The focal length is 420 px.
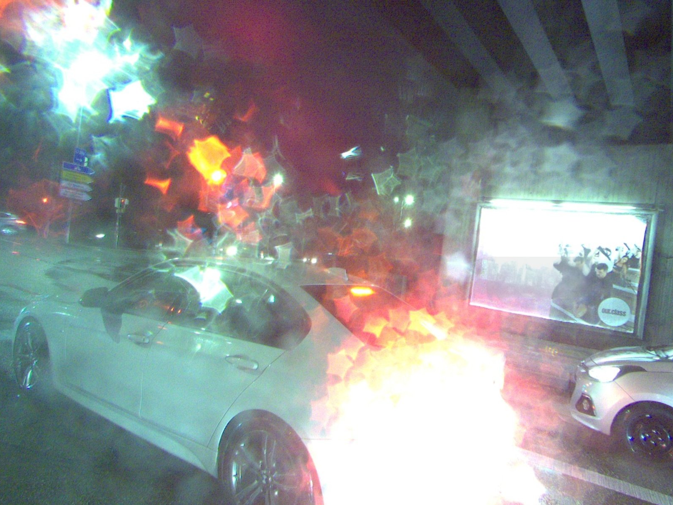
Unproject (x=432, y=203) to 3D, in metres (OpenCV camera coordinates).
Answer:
(7.19, -3.56, 30.90)

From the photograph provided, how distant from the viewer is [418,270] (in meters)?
14.5

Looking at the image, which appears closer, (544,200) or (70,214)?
(544,200)

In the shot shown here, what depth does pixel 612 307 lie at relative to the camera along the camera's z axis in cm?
905

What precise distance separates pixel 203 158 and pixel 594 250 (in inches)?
2473

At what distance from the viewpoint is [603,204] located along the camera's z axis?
28.9 feet

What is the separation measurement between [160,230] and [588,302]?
4881 centimetres

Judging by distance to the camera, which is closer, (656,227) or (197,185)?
(656,227)

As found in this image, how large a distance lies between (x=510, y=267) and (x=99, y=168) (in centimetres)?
2505

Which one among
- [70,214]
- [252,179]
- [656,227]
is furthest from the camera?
[252,179]

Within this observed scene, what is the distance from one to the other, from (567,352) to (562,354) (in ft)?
1.78

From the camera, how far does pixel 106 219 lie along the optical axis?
164ft

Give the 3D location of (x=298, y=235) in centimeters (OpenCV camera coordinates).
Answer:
(-647, -279, 7217)

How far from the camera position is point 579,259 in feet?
31.0

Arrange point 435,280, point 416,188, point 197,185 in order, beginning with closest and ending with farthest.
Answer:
point 435,280 < point 416,188 < point 197,185

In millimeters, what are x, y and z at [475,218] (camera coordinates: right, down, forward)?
(3674, -851, 10803)

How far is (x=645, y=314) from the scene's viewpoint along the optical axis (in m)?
8.68

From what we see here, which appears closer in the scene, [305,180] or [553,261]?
[553,261]

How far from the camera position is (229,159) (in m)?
64.1

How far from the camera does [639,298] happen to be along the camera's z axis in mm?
8773

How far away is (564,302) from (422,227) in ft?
28.8

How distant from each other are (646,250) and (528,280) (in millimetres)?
2458

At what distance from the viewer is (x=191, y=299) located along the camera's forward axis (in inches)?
154
